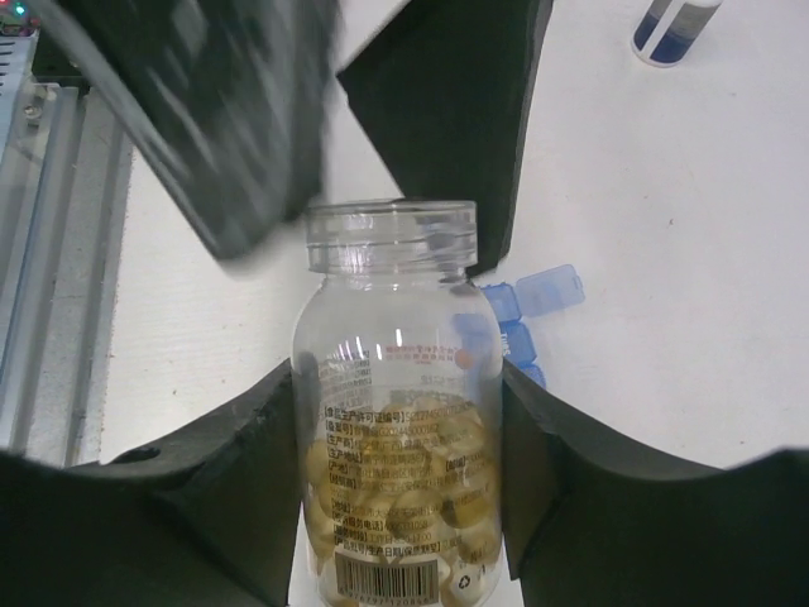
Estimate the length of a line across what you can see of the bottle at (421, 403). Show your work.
True span ~ 4.6 cm
Opposite edges: (296, 403), (499, 403)
Span in the image = 499 - 296 = 203 px
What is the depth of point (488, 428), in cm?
10.8
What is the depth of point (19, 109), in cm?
37.4
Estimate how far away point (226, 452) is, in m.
0.08
